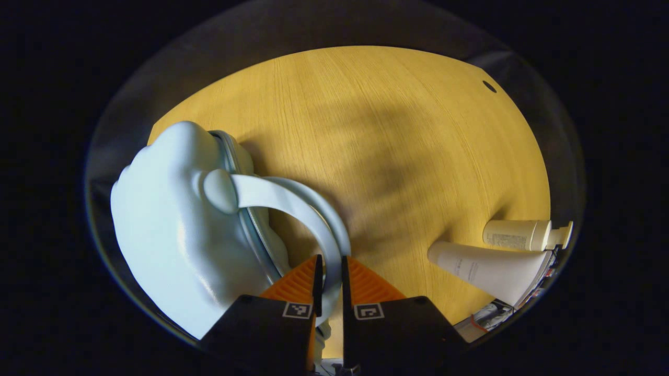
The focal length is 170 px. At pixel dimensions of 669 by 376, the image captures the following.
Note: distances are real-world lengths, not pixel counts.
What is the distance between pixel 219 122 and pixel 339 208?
221 millimetres

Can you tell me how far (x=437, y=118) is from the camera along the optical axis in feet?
0.57

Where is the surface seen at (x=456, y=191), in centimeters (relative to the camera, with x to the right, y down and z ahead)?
(14.4, 0.0, 15.9)

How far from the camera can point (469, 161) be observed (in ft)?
0.54

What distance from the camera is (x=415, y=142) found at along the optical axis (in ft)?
0.56

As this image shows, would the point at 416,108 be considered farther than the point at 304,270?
Yes

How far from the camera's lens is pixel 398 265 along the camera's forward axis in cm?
15.3

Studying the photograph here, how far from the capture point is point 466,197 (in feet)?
0.52

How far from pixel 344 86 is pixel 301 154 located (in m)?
0.13

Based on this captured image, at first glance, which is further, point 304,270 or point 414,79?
point 414,79

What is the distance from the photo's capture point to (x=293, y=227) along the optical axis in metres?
0.16

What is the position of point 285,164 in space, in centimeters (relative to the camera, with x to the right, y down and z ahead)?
(-5.2, -3.2, 17.1)

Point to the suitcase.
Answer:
[177,235]

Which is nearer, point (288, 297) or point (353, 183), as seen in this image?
point (288, 297)

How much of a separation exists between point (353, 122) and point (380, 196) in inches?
3.92

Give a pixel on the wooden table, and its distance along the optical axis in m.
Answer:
[376, 136], 0.172 m

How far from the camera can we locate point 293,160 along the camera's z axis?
17.1 cm

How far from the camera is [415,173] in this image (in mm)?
164

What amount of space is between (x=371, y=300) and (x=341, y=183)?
123 mm
